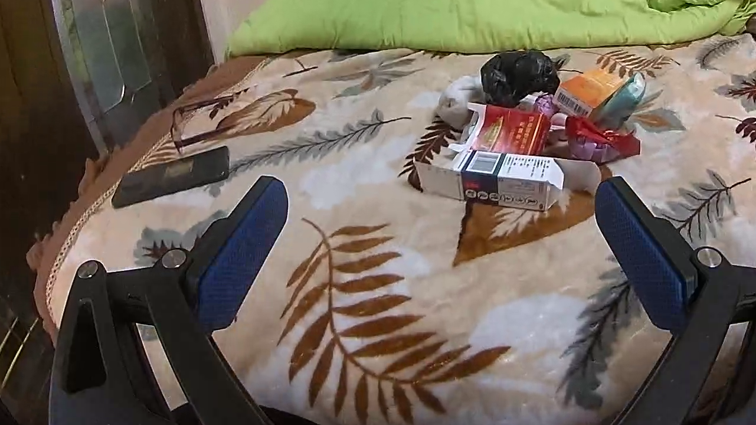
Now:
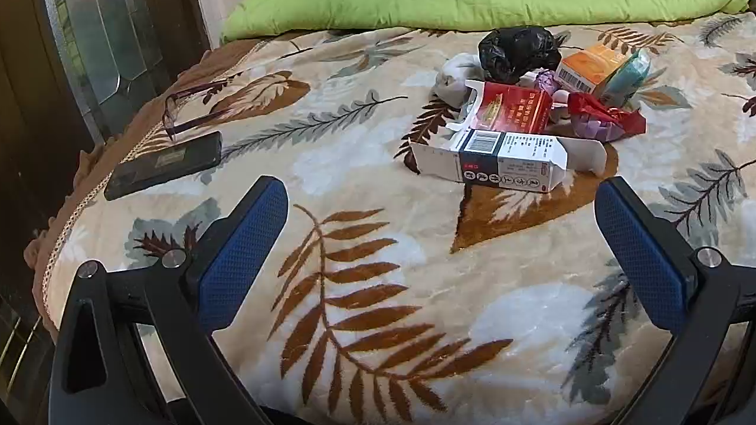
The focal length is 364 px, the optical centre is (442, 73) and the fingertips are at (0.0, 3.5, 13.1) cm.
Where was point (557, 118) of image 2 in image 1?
[555, 140]
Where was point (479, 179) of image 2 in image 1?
[480, 197]
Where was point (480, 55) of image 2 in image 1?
[481, 79]
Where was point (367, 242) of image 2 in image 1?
[374, 255]
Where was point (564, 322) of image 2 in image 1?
[559, 331]
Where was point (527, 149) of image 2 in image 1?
[525, 169]
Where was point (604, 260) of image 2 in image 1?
[598, 273]
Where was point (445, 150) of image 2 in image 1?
[448, 170]
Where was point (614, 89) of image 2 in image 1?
[610, 112]
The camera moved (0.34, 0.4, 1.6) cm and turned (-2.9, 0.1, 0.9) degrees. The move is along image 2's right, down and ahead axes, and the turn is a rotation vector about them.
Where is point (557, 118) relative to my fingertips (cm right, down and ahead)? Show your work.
Same point in image 1: (555, 140)
Lens distortion: small
Corrected for the turn = (555, 140) rotated by (2.9, -0.1, -0.9) degrees = (554, 119)
Parallax in x = 554 - 557 = -3 px, too small to triangulate
Depth: about 33.1 cm
Right of the camera: about 10.8 cm
Down from the camera: about 4.2 cm
Offset = (right, down, depth) - fingertips = (10.8, 4.2, 33.1) - (0.0, 3.5, 13.1) = (10.8, 0.7, 20.0) cm
Would the fingertips close on that exact spot? no
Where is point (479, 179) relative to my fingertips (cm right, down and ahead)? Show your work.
Same point in image 1: (480, 197)
Lens distortion: small
Corrected for the turn = (480, 197) rotated by (2.9, -0.1, -0.9) degrees = (481, 176)
Parallax in y = 176 - 179 = -3 px, too small to triangulate
Depth: about 27.2 cm
Right of the camera: about 2.9 cm
Down from the camera: about 8.2 cm
Offset = (right, down, depth) - fingertips = (2.9, 8.2, 27.2) - (0.0, 3.5, 13.1) = (2.9, 4.7, 14.1) cm
Would the fingertips close on that exact spot? no
